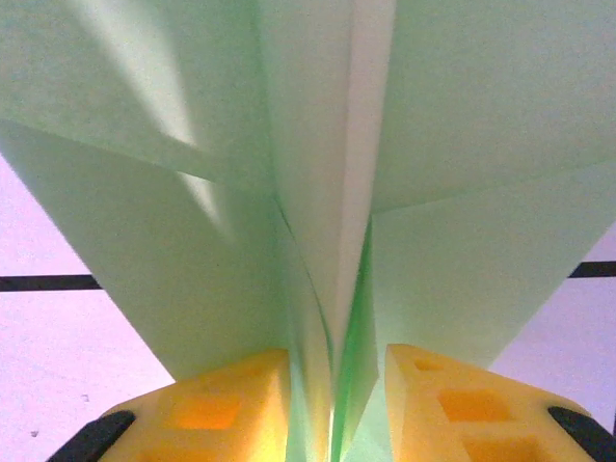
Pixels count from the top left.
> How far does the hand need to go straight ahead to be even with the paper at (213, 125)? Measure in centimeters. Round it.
about 2 cm
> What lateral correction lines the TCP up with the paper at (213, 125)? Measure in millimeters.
left 27 mm
